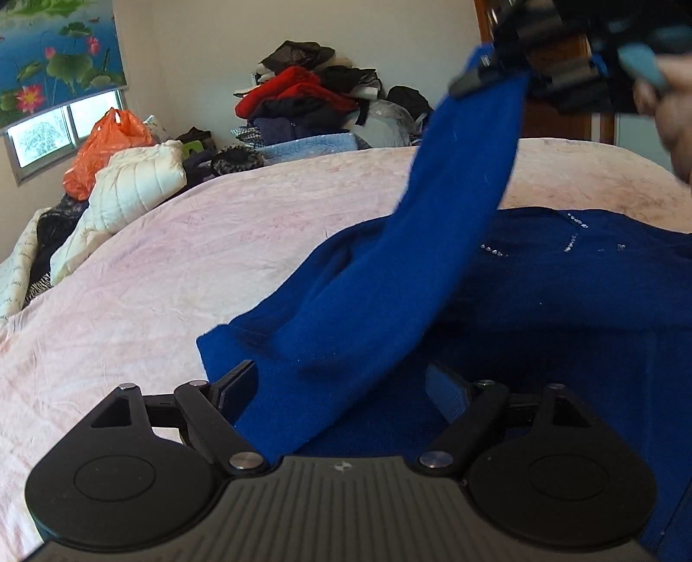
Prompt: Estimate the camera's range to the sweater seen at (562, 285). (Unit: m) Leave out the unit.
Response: 0.230

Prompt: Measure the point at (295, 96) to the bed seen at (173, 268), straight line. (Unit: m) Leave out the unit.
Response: 1.497

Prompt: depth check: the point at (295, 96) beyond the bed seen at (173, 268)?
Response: Yes

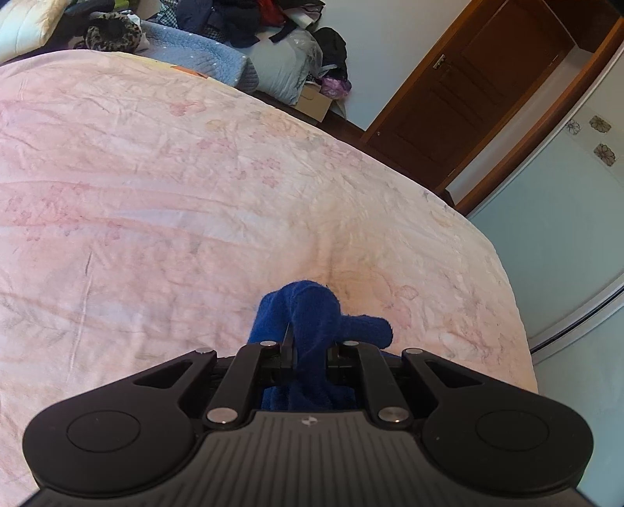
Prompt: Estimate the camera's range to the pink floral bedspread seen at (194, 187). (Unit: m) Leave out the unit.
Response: 0.301

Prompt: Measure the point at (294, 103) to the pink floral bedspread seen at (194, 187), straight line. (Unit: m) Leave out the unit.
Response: 1.553

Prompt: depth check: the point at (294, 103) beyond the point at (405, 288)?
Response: Yes

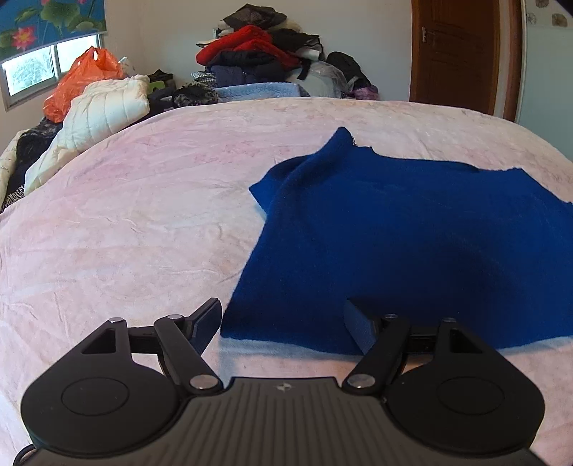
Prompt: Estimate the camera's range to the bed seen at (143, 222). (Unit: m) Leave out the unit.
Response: 0.258

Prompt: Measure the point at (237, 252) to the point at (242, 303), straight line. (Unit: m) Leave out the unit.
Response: 0.067

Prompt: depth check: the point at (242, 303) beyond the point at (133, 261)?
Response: No

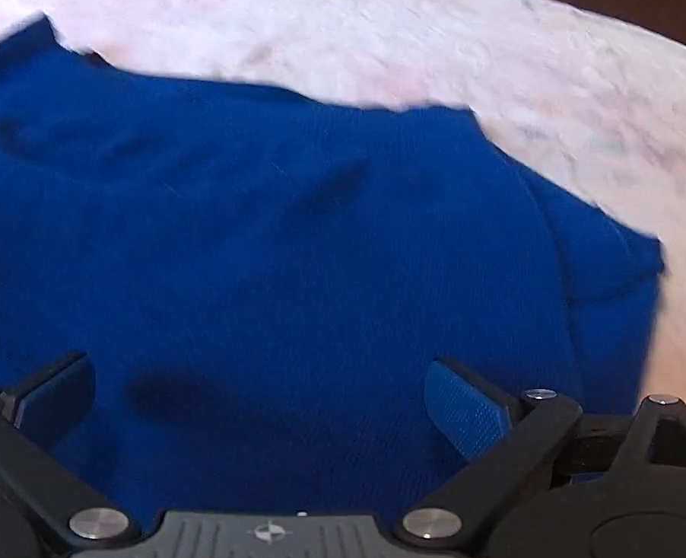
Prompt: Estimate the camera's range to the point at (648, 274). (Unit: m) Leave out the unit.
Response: 0.222

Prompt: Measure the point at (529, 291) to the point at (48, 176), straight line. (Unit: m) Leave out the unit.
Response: 0.193

